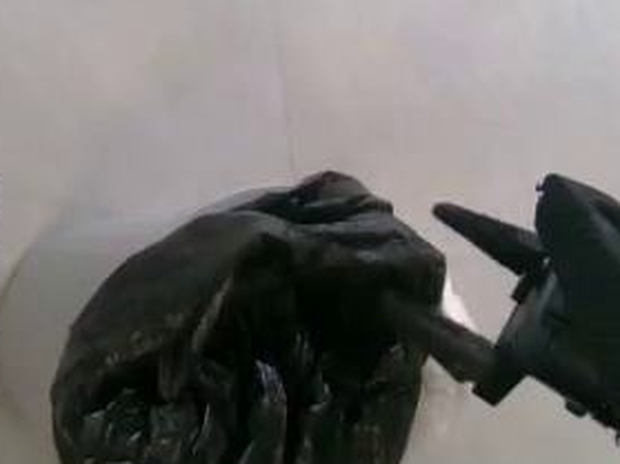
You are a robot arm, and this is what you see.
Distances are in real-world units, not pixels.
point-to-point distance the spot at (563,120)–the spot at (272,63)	48.3 centimetres
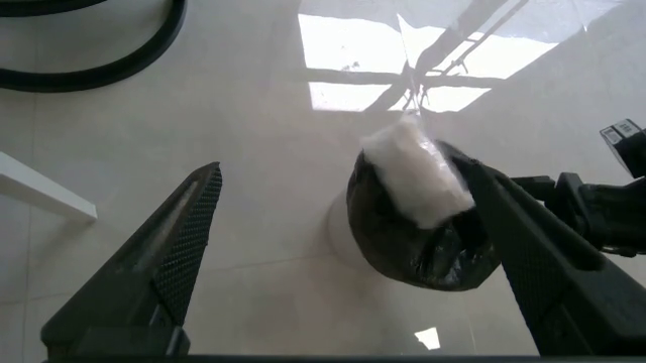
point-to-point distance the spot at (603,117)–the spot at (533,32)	36.8 centimetres
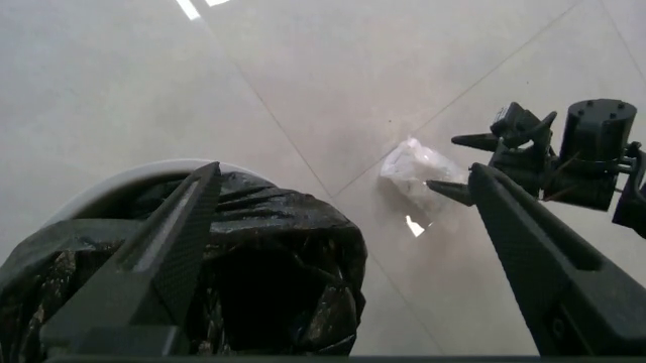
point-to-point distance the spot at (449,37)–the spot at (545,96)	25.0 centimetres
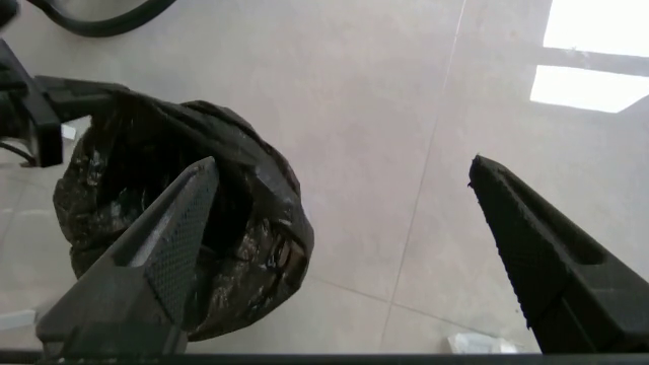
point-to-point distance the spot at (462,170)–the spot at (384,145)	13.1 centimetres
